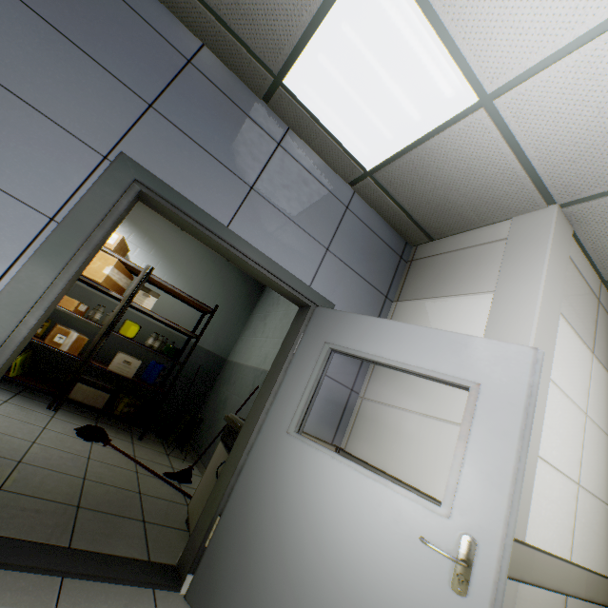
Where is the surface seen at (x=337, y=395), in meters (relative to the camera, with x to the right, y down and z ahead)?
(0.29, 0.79, 2.63)

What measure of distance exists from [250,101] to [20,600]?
325 cm

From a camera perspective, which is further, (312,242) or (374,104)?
(312,242)

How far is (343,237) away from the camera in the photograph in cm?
280

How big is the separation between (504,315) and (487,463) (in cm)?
103

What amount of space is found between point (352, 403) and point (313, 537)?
119 centimetres

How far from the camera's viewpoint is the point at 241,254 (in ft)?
7.42

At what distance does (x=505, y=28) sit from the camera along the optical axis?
1.50 metres

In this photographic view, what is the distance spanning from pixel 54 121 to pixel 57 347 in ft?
11.0

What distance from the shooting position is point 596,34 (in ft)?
4.63

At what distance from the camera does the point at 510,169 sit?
2114mm

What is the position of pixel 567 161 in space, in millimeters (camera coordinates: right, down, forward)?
(1659, -900, 1918)

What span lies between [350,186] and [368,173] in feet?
0.84

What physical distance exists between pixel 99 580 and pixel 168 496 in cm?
149

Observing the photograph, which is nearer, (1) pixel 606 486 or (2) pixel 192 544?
(2) pixel 192 544

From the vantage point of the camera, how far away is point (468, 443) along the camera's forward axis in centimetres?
154

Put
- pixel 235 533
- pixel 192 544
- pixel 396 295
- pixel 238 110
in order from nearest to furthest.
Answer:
pixel 235 533 → pixel 192 544 → pixel 238 110 → pixel 396 295

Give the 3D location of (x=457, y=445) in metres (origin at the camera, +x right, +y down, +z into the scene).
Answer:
(0.78, 0.72, 1.55)

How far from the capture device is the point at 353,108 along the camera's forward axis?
2.19 metres

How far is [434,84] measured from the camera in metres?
1.85

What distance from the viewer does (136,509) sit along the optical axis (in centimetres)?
258

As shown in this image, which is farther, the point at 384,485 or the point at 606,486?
the point at 606,486

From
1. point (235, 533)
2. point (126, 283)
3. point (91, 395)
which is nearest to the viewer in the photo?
point (235, 533)
